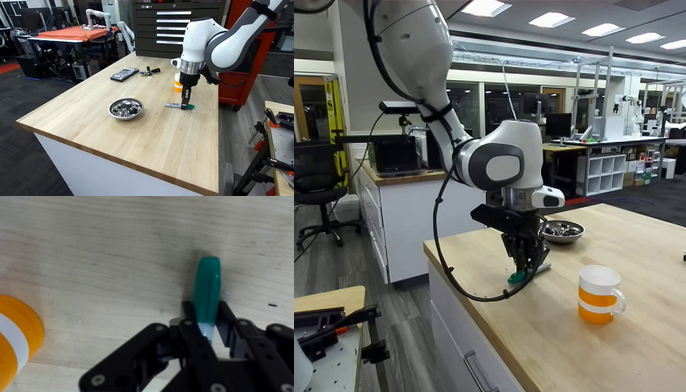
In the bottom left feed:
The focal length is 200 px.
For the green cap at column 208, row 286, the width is 2.0 cm.
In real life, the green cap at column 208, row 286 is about 5.1 cm long.
